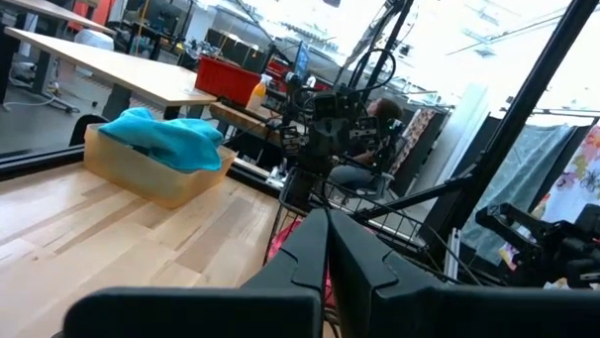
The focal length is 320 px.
Between the surface at 487,10 and the surface at 27,78, which is further from where the shot was taken?
The surface at 487,10 is further.
Between the surface at 108,61 and the surface at 490,23, which is further from where the shot was taken?
The surface at 490,23 is further.
Between the surface at 96,14 and the surface at 150,89, which is further from where the shot was taken?
The surface at 96,14 is further.
Work out how far the surface at 108,61 is from the surface at 27,78. (Unit: metres)
2.44 m
Say how far the surface at 96,14 is from the surface at 487,10. (Unit: metres)
Approximately 5.39 m.
